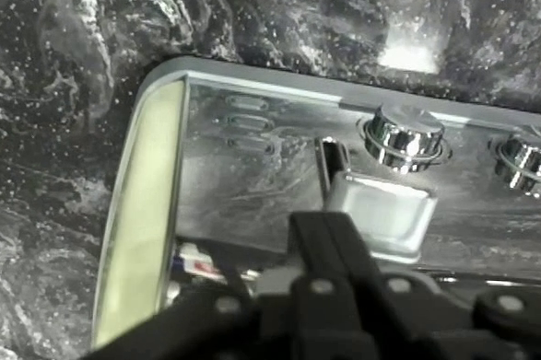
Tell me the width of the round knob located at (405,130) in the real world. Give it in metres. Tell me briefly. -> roughly 0.029 meters
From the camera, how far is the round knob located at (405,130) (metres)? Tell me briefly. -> Depth: 0.263 meters.
